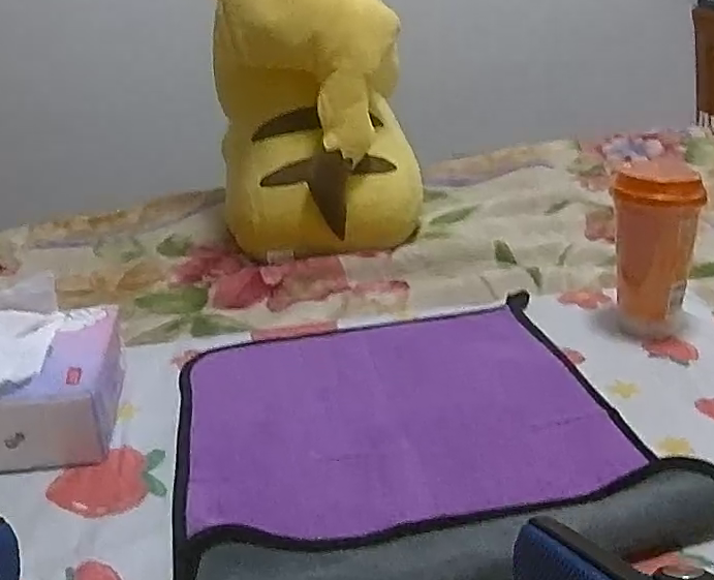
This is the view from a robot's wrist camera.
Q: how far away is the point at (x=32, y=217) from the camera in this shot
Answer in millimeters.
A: 1773 millimeters
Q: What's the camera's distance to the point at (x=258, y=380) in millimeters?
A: 573 millimeters
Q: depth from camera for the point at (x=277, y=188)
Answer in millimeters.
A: 840 millimeters
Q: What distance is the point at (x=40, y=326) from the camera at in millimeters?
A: 538 millimeters
